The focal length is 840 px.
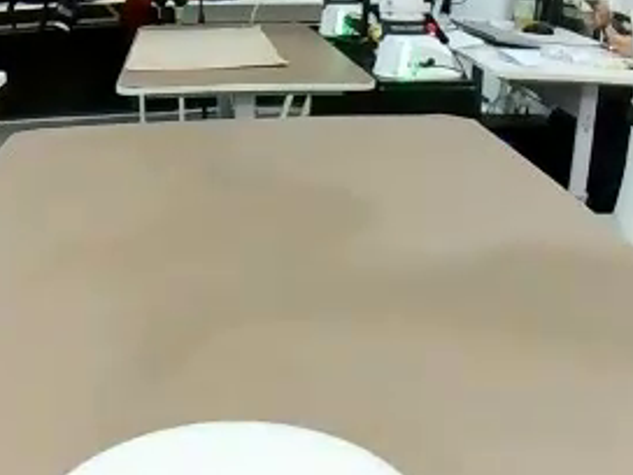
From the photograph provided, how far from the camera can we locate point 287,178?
32.31 inches

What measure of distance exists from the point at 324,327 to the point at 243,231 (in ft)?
0.58

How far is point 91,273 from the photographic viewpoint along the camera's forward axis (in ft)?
1.97

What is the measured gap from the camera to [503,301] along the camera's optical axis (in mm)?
571

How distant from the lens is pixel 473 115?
212.5 cm

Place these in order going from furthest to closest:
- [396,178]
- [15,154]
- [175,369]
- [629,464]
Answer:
1. [15,154]
2. [396,178]
3. [175,369]
4. [629,464]

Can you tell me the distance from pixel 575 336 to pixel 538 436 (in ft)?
0.40

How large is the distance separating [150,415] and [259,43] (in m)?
2.13

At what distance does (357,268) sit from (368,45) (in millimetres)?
1934

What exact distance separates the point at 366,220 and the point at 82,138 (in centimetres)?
43.2

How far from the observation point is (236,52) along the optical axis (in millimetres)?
2281

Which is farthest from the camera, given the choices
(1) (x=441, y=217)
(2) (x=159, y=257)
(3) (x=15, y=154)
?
(3) (x=15, y=154)

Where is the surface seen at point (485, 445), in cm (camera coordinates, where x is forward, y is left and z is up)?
(40.9, -8.6, -10.3)

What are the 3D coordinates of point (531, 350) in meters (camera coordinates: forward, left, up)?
(0.502, -0.133, -0.068)

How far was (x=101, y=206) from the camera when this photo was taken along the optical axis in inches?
29.44

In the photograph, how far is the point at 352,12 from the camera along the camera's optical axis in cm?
273.8

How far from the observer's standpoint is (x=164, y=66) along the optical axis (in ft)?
6.85

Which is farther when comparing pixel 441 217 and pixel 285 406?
pixel 441 217

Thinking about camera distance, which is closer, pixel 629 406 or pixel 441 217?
pixel 629 406

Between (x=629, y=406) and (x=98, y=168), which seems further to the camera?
(x=98, y=168)

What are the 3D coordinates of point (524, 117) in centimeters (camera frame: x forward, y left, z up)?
(279.9, -71.2, 41.0)

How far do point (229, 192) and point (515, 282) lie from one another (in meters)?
0.30

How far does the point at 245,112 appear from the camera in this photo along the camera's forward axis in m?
1.92
